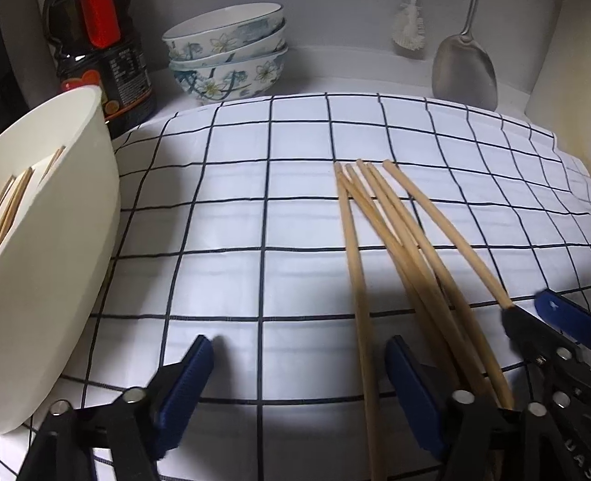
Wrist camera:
Identify the one closer to the camera: the point at (202, 251) or the point at (432, 136). Answer in a sentence.

The point at (202, 251) is in front.

How far is the point at (510, 376) from me, looking through this camera? Answer in a sentence.

The camera is 10.2 cm from the point at (510, 376).

Tell me the distance from the viewpoint to the point at (152, 87). Answer in a sentence.

The point at (152, 87) sits about 26.0 cm away.

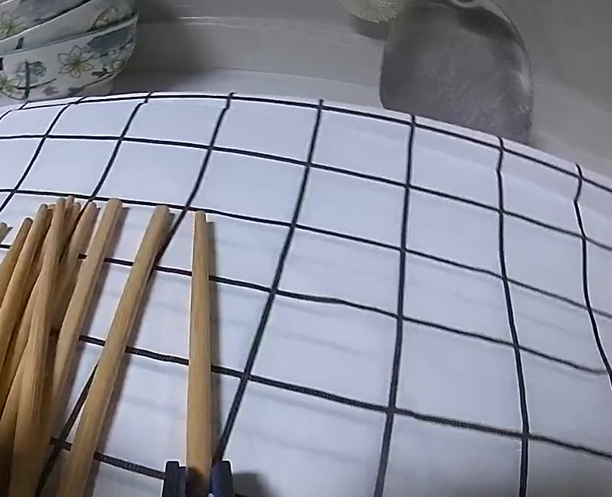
Identify the one closer to the camera: the point at (482, 159) or the point at (114, 345). Answer in a sentence.

The point at (114, 345) is in front.

How far is the point at (375, 205) from me, looking through this camera? Answer in a sentence.

The camera is 21.5 cm from the point at (375, 205).

Tell me the distance from the viewpoint to the point at (476, 204). Answer in a sentence.

The point at (476, 204) sits about 21.9 cm away.

